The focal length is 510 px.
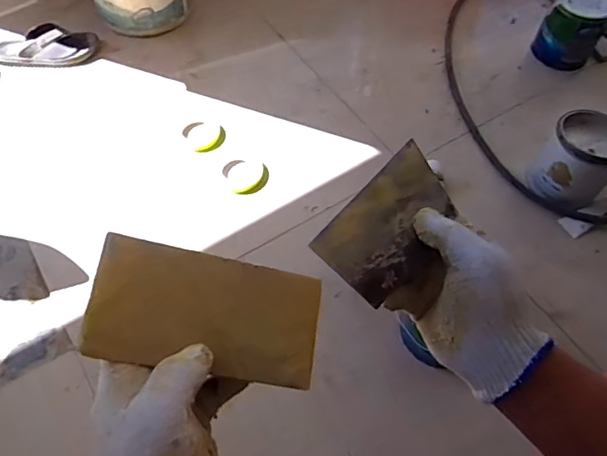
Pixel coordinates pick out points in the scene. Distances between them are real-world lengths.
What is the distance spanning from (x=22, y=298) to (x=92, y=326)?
0.804 meters

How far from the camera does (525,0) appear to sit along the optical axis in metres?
1.467

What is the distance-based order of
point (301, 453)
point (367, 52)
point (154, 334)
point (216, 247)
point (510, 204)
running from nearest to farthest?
point (154, 334)
point (301, 453)
point (216, 247)
point (510, 204)
point (367, 52)

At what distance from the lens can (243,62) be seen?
4.500 feet

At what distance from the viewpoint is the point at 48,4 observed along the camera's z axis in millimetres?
1515

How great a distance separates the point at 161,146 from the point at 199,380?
997 mm

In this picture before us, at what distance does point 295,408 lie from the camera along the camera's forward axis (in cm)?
86.8

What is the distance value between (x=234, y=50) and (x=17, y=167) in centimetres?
64.7

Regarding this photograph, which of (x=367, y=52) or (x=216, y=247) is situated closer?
(x=216, y=247)

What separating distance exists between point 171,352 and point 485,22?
147.1 centimetres

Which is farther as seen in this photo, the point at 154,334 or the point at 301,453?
the point at 301,453

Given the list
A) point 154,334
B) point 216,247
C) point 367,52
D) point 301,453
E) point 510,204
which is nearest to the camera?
point 154,334

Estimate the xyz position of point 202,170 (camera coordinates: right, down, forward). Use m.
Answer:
(-0.238, -0.135, 1.197)

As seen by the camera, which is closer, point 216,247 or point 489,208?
point 216,247

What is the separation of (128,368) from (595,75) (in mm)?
1473

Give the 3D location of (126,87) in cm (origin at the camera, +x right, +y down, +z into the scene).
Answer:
(-45.8, -36.3, 132.0)

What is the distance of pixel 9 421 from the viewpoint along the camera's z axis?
887mm

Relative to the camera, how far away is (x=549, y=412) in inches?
15.19

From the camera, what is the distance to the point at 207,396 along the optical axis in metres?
0.368

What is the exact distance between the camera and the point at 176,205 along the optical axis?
1156mm

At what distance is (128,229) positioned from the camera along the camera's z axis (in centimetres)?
110.3

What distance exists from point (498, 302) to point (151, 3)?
4.283 ft

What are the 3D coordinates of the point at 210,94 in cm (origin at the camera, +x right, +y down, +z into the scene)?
(-24.4, -34.9, 133.0)
